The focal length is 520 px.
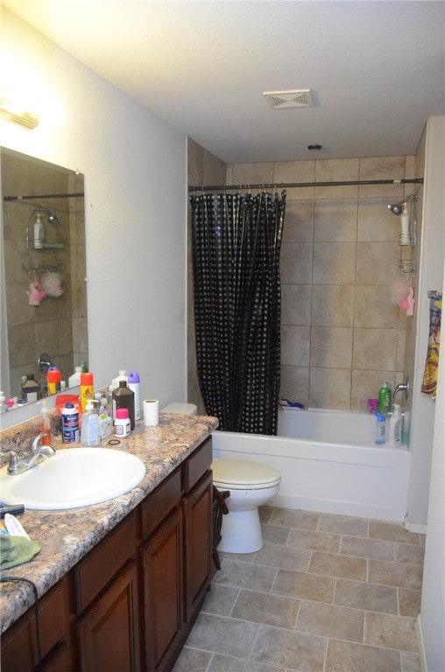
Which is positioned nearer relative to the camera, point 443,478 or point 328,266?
point 443,478

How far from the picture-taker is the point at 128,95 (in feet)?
8.06

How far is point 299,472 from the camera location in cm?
322

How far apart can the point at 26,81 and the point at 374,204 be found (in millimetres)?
2729

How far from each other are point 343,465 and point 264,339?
0.91 meters

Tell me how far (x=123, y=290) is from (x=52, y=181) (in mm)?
688

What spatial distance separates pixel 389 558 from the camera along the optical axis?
8.89ft

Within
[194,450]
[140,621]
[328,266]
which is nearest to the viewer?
[140,621]

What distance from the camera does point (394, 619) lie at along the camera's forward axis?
2234mm

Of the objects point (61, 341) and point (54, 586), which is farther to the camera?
point (61, 341)

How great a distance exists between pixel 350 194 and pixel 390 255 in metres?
0.54

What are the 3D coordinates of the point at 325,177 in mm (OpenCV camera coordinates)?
(769, -1187, 3896)

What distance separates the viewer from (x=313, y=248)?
13.2ft

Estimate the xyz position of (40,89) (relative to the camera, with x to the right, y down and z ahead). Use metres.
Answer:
(-0.65, -0.88, 1.86)

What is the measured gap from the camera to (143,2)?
63.4 inches

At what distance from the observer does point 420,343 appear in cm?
293

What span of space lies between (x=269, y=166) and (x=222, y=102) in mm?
1543

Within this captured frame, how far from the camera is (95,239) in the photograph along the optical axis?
2.25m

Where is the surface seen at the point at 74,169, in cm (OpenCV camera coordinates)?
(-59, -67, 208)

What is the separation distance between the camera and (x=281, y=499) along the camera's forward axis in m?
3.27

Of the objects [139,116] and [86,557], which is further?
[139,116]

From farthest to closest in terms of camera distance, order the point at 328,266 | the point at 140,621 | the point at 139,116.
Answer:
the point at 328,266
the point at 139,116
the point at 140,621

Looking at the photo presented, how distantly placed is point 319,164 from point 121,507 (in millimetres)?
3207
